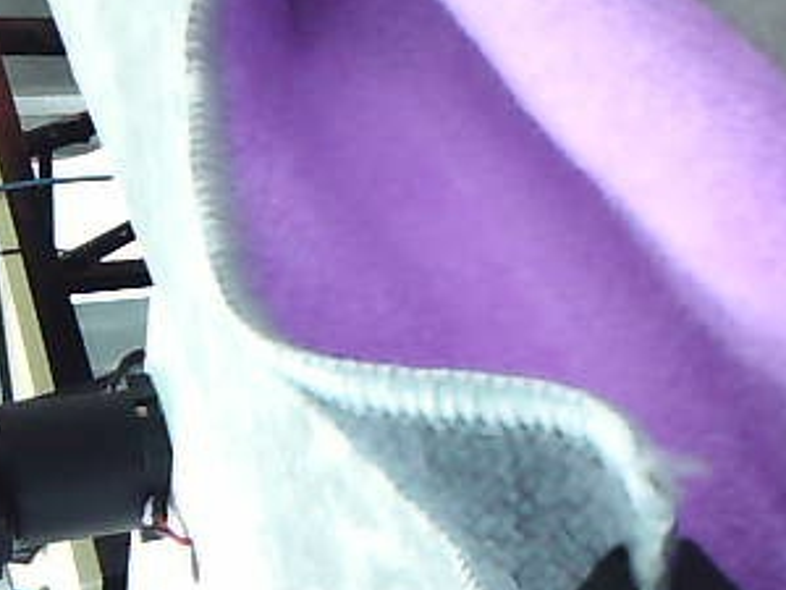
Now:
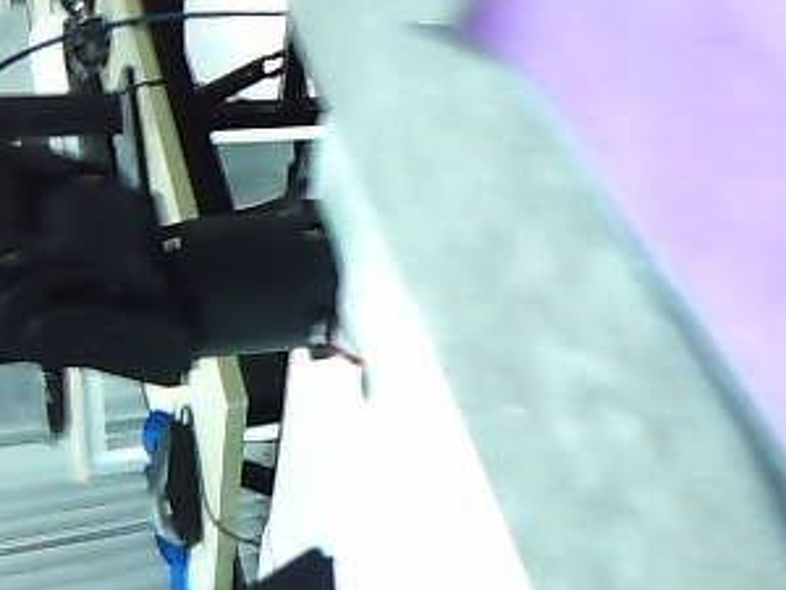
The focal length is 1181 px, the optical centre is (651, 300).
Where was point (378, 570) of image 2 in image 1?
out of view
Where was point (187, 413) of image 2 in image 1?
out of view
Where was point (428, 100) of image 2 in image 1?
hidden
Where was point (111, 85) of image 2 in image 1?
out of view
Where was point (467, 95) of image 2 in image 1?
hidden
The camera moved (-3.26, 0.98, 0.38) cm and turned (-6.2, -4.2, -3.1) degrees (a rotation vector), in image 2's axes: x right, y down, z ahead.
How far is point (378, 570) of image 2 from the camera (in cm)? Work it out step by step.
Match in image 1: out of view, so can't triangulate
Estimated depth: about 51.7 cm
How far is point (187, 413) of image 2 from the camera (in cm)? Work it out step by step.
Match in image 1: out of view, so can't triangulate
Estimated depth: about 105.1 cm
